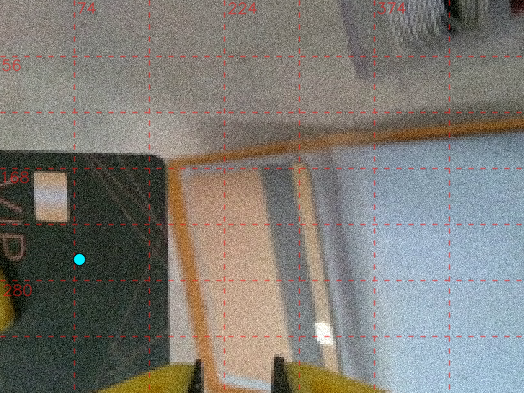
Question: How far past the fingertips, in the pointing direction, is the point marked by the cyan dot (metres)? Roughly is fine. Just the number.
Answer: 0.03

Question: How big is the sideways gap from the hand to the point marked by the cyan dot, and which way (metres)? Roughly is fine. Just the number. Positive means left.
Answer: 0.04

